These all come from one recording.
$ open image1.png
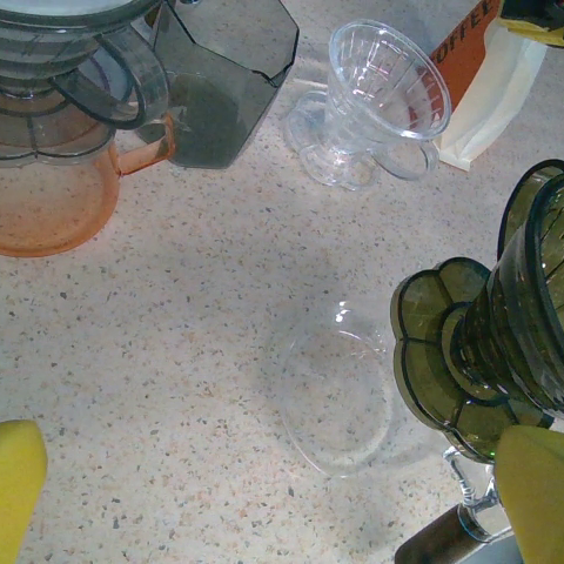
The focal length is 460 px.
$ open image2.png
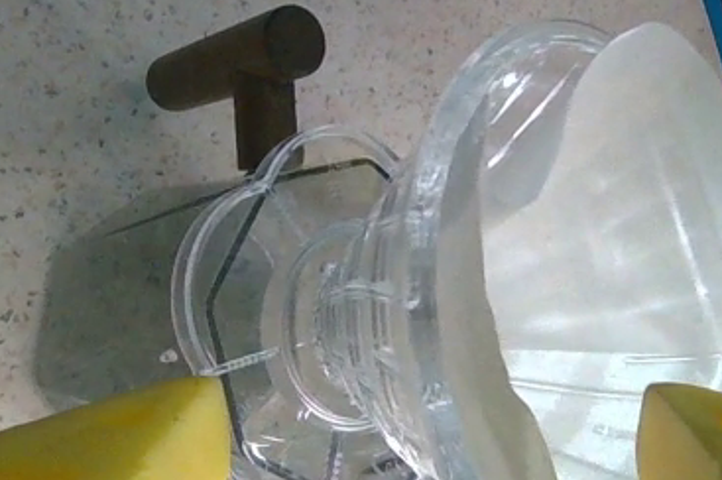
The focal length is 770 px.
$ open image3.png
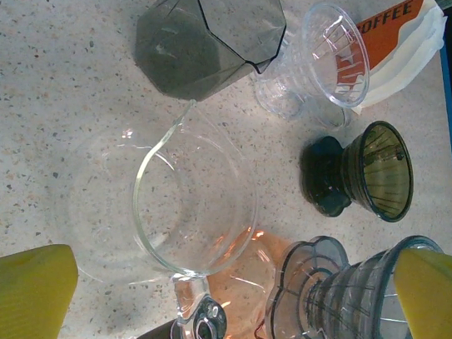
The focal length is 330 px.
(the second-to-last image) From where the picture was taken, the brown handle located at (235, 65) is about 8.1 inches away.
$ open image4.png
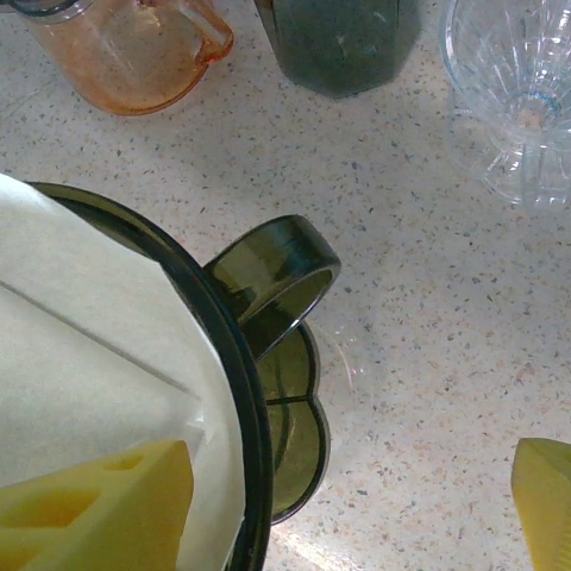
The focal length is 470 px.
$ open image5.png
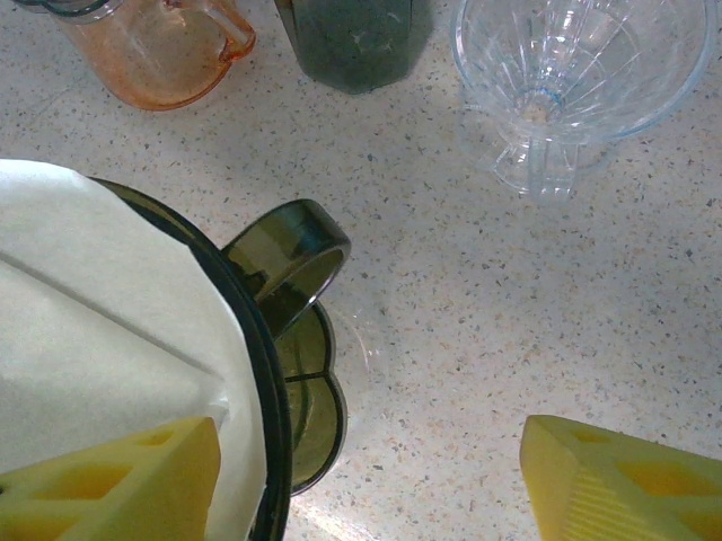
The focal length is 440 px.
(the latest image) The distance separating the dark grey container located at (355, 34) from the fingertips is 8.2 inches.
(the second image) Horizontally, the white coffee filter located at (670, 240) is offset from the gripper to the right.
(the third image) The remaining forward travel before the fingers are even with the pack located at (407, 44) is 13.5 inches.
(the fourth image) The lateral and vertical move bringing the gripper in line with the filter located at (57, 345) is 2.5 inches left and 0.6 inches up.
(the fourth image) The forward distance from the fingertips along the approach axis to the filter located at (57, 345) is 0.7 inches.
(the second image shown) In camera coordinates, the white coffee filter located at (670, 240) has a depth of 6.7 inches.
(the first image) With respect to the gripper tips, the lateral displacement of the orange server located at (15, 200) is 5.9 inches left.
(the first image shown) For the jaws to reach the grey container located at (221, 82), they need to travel 1.1 inches left, 2.2 inches up and 8.4 inches forward.
